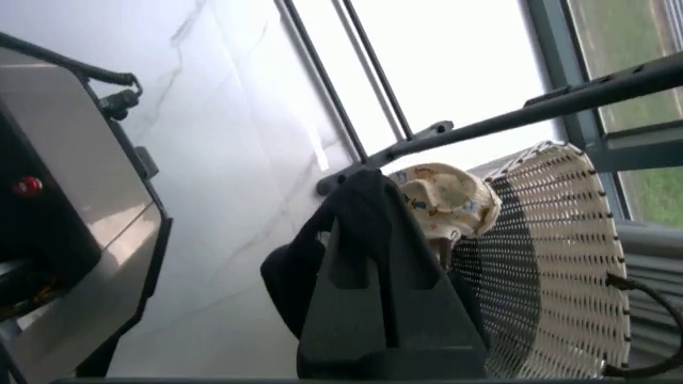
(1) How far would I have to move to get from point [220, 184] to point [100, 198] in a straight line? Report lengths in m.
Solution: 0.305 m
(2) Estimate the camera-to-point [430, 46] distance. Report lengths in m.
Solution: 0.954 m
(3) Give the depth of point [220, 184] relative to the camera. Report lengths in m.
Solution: 0.770 m
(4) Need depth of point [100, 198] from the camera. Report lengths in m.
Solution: 0.473 m
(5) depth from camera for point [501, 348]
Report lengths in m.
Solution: 0.670 m
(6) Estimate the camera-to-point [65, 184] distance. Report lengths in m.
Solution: 0.458 m
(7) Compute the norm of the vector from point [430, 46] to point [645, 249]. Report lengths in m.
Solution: 0.753 m
